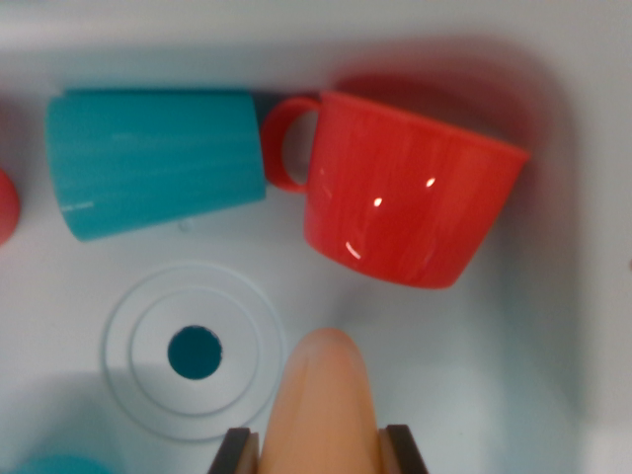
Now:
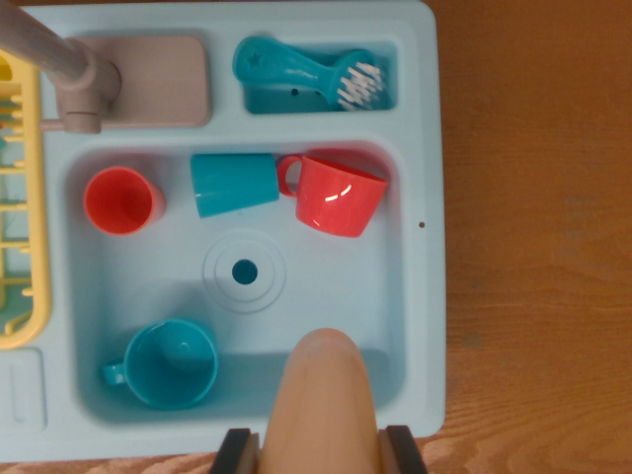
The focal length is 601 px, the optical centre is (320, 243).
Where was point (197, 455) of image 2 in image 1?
out of view
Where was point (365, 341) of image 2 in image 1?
out of view
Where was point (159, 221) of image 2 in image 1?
[8, 243]
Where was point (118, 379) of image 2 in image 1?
out of view
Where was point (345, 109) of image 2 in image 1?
out of view
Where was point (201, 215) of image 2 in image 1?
[83, 236]
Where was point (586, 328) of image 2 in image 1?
out of view
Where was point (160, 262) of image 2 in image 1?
[10, 333]
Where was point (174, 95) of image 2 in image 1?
out of view
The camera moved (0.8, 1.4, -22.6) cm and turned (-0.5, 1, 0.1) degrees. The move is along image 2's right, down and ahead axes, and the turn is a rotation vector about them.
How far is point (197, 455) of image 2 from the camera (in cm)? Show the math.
Match in image 1: out of view, so can't triangulate
Estimated depth ≈ 46.1 cm
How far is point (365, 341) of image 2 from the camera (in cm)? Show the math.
Match in image 1: out of view, so can't triangulate
Estimated depth ≈ 43.1 cm
